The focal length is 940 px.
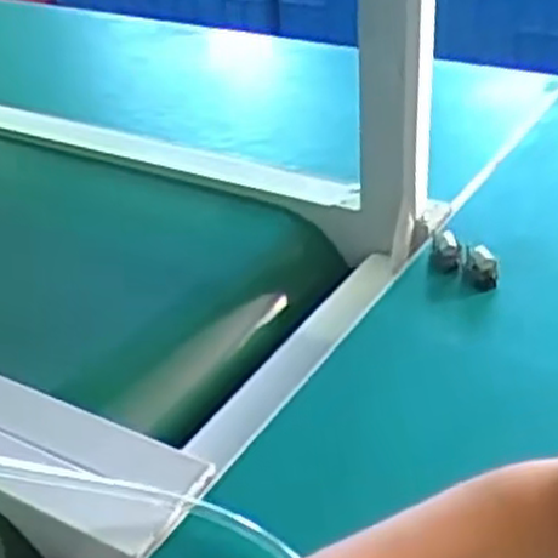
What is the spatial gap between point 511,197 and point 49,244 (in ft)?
1.409

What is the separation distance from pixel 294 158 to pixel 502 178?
0.196 metres

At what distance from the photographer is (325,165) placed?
873mm

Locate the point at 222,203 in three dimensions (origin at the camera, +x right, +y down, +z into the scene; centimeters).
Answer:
(-5.2, -6.9, 86.3)

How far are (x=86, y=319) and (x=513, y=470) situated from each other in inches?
21.14

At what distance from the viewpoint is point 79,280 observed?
89.2cm

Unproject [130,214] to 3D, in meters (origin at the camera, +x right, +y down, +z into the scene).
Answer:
(-0.139, -0.060, 0.880)

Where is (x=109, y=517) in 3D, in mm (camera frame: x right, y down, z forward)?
(-96, 134, 520)

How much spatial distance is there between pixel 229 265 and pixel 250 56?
0.360 meters

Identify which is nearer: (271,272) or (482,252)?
(482,252)

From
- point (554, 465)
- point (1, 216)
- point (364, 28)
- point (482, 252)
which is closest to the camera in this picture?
point (554, 465)

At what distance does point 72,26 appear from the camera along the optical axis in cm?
130.5

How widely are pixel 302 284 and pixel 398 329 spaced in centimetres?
23.3

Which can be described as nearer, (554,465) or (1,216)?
(554,465)

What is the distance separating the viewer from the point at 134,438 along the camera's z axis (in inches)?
22.85

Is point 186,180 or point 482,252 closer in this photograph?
point 482,252

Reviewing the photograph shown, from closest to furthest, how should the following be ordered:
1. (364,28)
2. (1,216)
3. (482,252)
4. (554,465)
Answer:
(554,465)
(482,252)
(364,28)
(1,216)

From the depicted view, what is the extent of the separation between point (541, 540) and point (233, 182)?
527 mm

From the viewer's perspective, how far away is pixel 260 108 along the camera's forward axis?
0.996 meters

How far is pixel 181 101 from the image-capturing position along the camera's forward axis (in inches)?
41.27

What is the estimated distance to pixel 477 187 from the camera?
80.0 cm

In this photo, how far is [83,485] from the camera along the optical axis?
51.3 centimetres

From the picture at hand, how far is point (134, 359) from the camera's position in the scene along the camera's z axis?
0.872 metres
